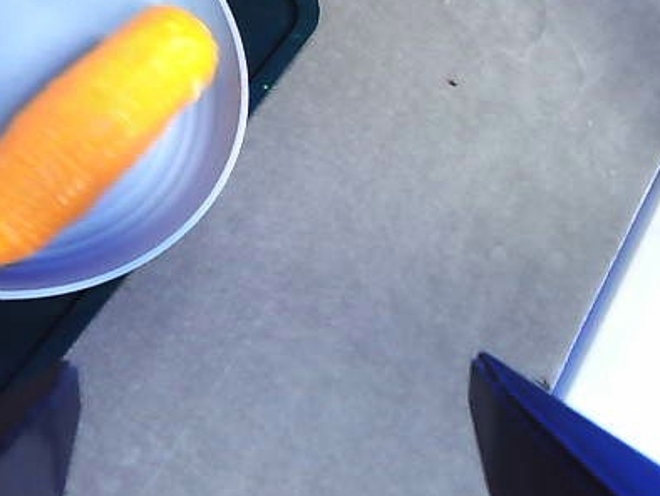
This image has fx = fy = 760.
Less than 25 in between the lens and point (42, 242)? Yes.
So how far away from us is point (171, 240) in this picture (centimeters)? It's 32.2 cm away.
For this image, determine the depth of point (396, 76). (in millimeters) About 409 mm.
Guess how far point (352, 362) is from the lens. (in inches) Close to 14.7 in.
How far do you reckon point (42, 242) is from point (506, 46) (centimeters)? Close to 27.9 cm.
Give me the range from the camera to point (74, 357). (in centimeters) 32.9 cm, roughly.
